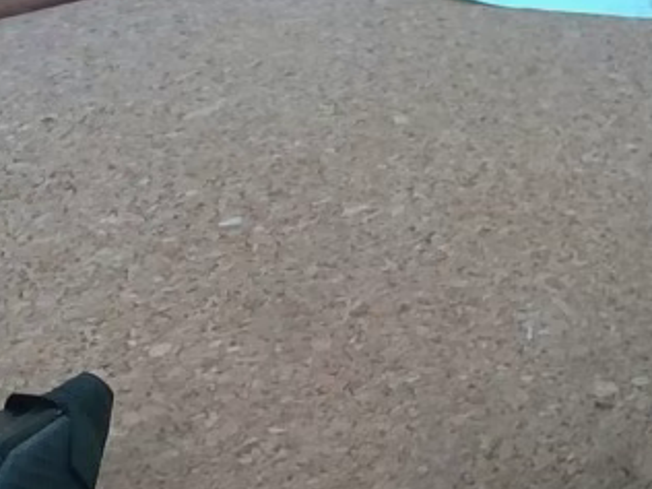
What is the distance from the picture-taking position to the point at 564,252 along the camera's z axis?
0.532 ft

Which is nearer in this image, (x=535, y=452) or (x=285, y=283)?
(x=535, y=452)

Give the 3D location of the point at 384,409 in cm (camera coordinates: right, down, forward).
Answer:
(0.9, 2.7, 13.0)

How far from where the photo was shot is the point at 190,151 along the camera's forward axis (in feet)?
0.602

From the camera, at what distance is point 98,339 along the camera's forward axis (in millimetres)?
140

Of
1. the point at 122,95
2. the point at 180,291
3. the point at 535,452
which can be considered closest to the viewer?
the point at 535,452

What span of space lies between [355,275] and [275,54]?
8.6 cm

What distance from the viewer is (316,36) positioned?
0.225 m

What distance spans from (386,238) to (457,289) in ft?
0.062

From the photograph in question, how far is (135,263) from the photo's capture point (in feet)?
0.508

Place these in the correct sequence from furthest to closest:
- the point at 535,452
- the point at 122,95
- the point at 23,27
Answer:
the point at 23,27 → the point at 122,95 → the point at 535,452

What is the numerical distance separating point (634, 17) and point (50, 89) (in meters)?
0.162

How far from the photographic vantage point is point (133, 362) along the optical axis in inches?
5.36

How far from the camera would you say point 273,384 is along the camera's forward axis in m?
0.133

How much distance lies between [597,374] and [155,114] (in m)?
0.115

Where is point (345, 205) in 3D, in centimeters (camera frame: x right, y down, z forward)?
(0.4, -0.8, 17.0)

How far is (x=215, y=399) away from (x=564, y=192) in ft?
0.296

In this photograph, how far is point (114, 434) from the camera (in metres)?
0.125

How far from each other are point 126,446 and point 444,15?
162mm

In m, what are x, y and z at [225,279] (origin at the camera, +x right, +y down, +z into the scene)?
(-0.019, 0.007, 0.153)

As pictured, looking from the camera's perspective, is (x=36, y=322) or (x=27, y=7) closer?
(x=36, y=322)

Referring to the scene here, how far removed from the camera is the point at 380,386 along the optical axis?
0.134 m

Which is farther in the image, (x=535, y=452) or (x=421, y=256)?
(x=421, y=256)
